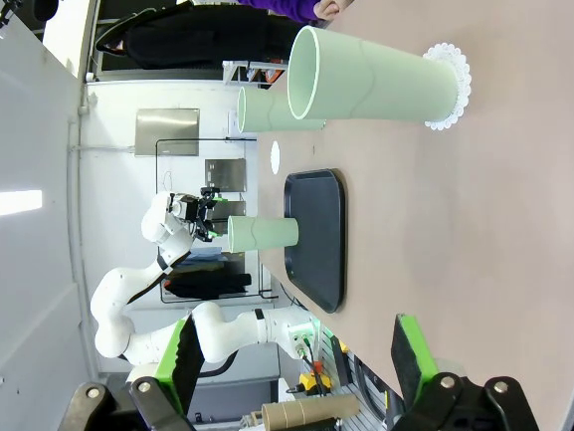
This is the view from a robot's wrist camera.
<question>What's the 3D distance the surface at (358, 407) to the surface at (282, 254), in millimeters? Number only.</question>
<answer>473</answer>
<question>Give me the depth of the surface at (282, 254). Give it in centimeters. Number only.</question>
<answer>100.0</answer>
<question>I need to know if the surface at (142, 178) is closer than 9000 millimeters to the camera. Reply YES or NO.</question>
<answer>YES</answer>
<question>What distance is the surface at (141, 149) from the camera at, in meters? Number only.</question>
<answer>4.200</answer>
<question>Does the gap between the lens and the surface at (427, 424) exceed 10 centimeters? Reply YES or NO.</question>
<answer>NO</answer>
